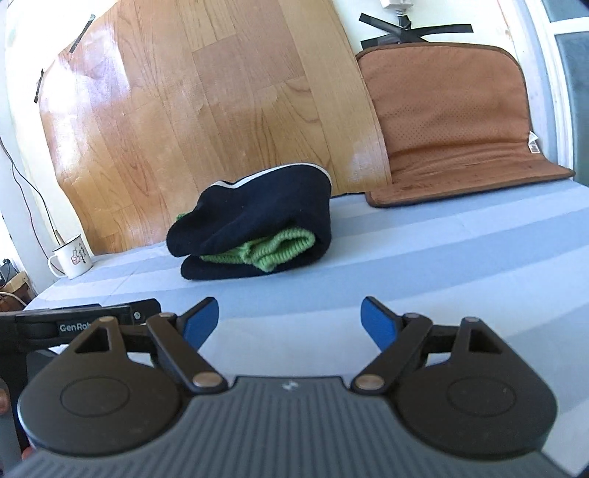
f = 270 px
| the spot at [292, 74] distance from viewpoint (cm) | 36 |
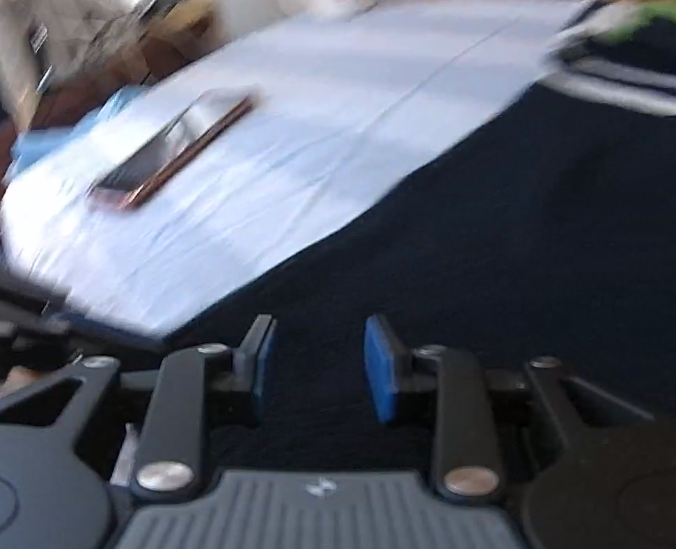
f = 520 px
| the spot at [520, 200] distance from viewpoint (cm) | 29 |
